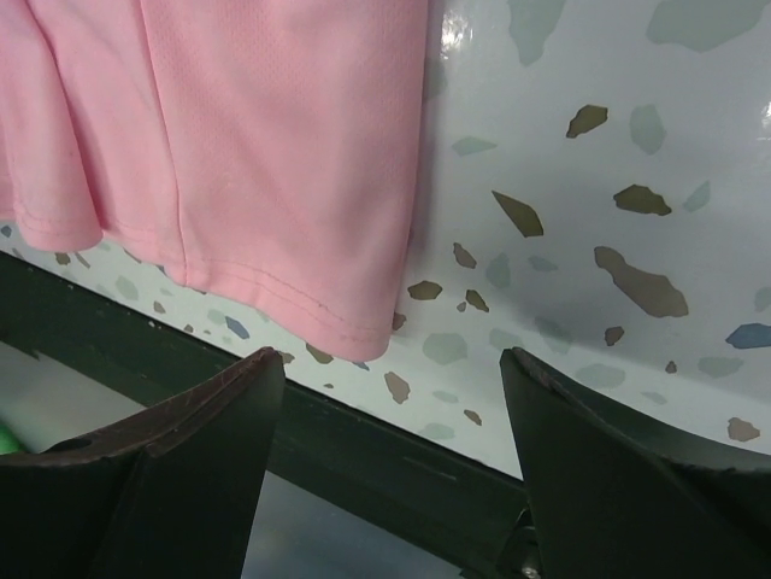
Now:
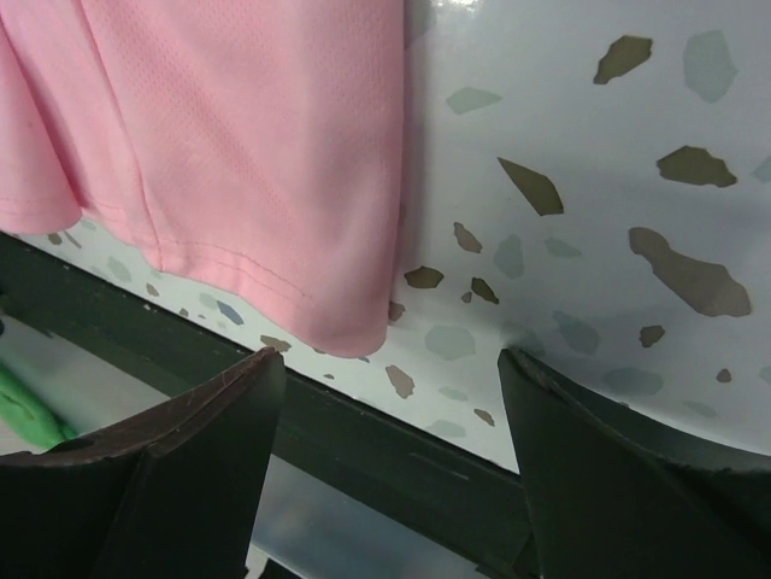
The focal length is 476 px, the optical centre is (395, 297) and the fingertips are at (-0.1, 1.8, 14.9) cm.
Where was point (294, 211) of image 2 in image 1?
[316, 233]
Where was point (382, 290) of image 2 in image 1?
[390, 300]
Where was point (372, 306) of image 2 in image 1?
[381, 315]
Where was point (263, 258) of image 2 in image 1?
[282, 274]
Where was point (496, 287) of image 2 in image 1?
[487, 297]
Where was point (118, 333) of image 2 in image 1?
[115, 351]
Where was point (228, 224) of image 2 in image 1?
[252, 244]
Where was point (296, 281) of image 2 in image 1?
[313, 293]
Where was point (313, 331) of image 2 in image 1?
[325, 337]
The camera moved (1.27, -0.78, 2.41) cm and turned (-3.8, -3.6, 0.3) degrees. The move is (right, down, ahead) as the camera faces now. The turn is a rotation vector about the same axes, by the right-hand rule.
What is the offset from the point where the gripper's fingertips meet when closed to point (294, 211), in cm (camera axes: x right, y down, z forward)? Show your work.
In image 1: (316, 233)
Lens distortion: small
Without the rotation = (316, 233) rotated by (3.8, 3.6, -0.3) degrees = (345, 202)
Shift in x = 345 - 294 = 51 px
Pixels from centre = 345 - 395 = -50 px
Depth = (focal length × move right - pixels from centre × move ahead) / shift = (476 × 1.27 - (-50) × 2.41) / 51 = (604.52 - (-120.5)) / 51 = 725.02 / 51 = 14.2 cm
Right of the camera = (x - centre x) × depth / focal length = (294 - 395) × 14.2 / 476 = -3.0 cm
Down from the camera = (y - centre y) × depth / focal length = (211 - 297) × 14.2 / 476 = -2.6 cm
From the fingertips = (right, down, depth) - fingertips = (-3.0, -2.6, 14.2) - (-0.1, 1.8, 14.9) = (-2.9, -4.4, -0.7) cm
Between the fingers? no
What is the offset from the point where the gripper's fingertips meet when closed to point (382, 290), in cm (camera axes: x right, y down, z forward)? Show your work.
In image 1: (390, 300)
Lens distortion: small
Without the rotation = (390, 300) rotated by (3.8, 3.6, -0.3) degrees = (420, 268)
Shift in x = 420 - 382 = 38 px
Pixels from centre = 420 - 395 = 25 px
Depth = (focal length × move right - pixels from centre × move ahead) / shift = (476 × 1.27 - 25 × 2.41) / 38 = (604.52 - 60.25) / 38 = 544.27 / 38 = 14.3 cm
Right of the camera = (x - centre x) × depth / focal length = (382 - 395) × 14.3 / 476 = -0.4 cm
Down from the camera = (y - centre y) × depth / focal length = (290 - 297) × 14.3 / 476 = -0.2 cm
From the fingertips = (right, down, depth) - fingertips = (-0.4, -0.2, 14.3) - (-0.1, 1.8, 14.9) = (-0.3, -2.0, -0.6) cm
Between the fingers? maybe
